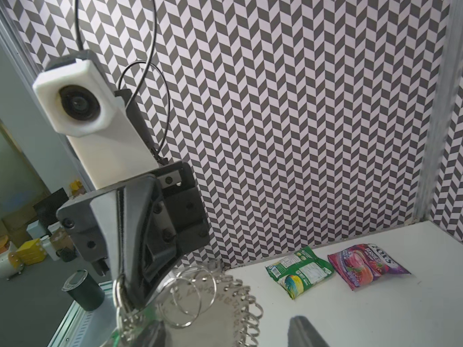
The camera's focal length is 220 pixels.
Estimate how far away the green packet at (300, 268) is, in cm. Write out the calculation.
Physical size ~ 14.9 cm
Edges: (278, 283), (318, 258)
Apparent size = sqrt((318 - 278)**2 + (283 - 258)**2) = 47 px
Depth = focal length * physical size / apparent size = 220 * 14.9 / 47 = 69.7 cm
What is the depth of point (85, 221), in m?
0.166
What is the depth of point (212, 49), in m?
0.498
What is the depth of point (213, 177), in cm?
64.4
